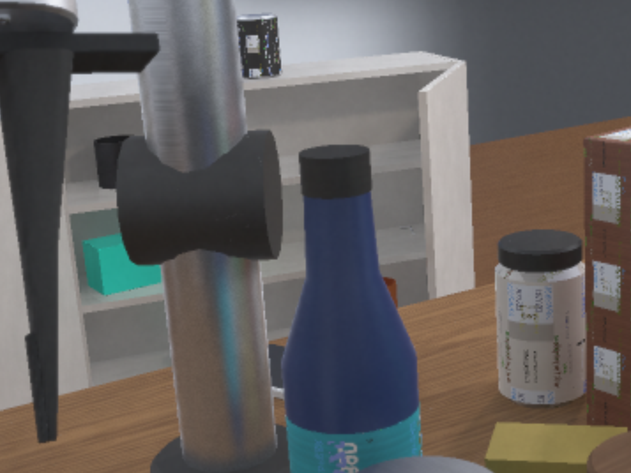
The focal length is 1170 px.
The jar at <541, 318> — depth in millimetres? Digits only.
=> 755
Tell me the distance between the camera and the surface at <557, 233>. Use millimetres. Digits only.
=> 784
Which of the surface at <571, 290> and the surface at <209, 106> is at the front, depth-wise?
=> surface at <209, 106>
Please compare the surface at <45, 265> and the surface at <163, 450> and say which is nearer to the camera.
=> surface at <45, 265>
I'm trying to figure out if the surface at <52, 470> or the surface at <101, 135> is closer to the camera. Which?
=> surface at <52, 470>
